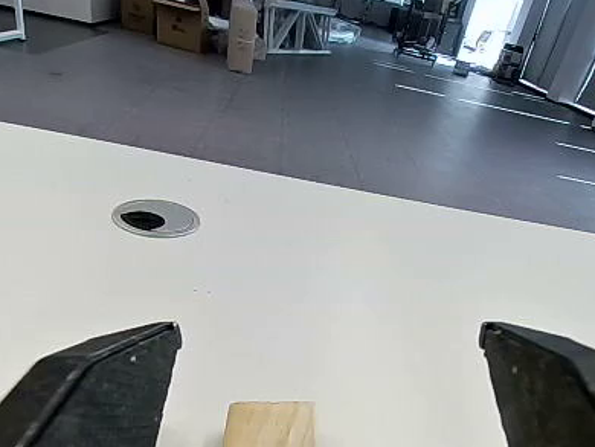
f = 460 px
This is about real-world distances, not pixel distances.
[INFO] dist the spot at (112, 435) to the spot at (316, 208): 13.8 inches
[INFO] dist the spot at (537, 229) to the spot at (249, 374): 14.6 inches
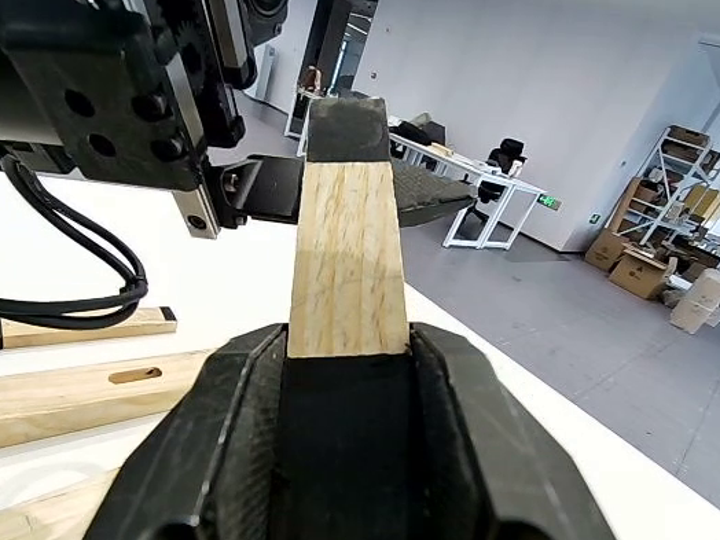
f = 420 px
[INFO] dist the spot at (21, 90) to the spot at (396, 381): 4.2 inches
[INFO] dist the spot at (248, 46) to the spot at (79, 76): 2.4 inches
